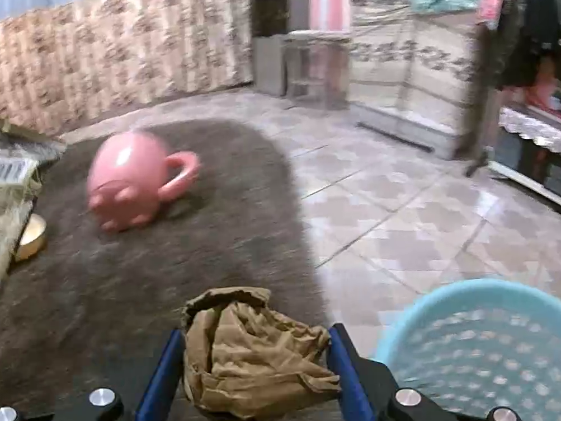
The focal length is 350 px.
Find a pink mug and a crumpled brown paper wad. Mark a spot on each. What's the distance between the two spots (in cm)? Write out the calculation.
Pink mug: at (135, 185), depth ≈ 26.8 cm
Crumpled brown paper wad: at (252, 361), depth ≈ 9.4 cm
Gap across the image ≈ 12.5 cm
Depth gap = 26.8 - 9.4 = 17.4 cm
Straight-line distance = sqrt(gap across the image^2 + depth gap^2) = sqrt(12.5^2 + 17.4^2) = 21.4 cm
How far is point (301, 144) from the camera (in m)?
1.759
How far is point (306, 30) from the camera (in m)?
2.186
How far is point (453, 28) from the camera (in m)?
1.247
